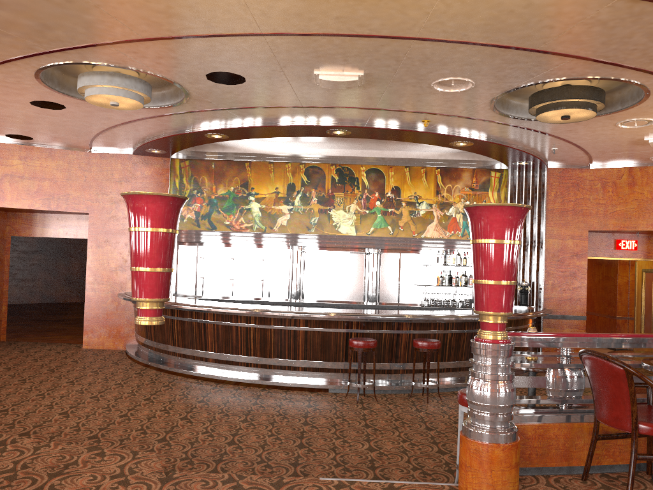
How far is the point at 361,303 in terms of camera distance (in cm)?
1049

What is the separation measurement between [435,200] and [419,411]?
16.0 feet

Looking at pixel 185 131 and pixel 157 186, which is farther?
pixel 157 186

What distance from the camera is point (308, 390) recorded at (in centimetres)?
770

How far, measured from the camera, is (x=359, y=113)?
23.7ft

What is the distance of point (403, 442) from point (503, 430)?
7.96ft

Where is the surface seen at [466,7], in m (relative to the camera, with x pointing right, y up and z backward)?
(1.04, 1.82, -4.22)

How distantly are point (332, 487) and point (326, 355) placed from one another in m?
4.34

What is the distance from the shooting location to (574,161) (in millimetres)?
9732

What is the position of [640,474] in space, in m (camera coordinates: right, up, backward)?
(1.99, -1.40, -3.59)

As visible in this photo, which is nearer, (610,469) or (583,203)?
(610,469)

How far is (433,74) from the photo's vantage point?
5.69 metres

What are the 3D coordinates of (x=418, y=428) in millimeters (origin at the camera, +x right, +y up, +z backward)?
(949, -1819, -5862)

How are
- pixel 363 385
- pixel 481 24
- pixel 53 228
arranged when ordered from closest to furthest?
1. pixel 481 24
2. pixel 363 385
3. pixel 53 228

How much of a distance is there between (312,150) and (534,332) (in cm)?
743

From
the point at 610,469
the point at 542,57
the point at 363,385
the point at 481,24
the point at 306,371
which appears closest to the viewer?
the point at 610,469

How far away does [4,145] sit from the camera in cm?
970

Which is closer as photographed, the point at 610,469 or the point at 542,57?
the point at 610,469

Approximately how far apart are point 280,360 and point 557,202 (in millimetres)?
5854

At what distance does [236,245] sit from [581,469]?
8003mm

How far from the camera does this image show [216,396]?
6.93 meters

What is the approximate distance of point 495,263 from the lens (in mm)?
3131

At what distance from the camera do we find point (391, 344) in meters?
7.58
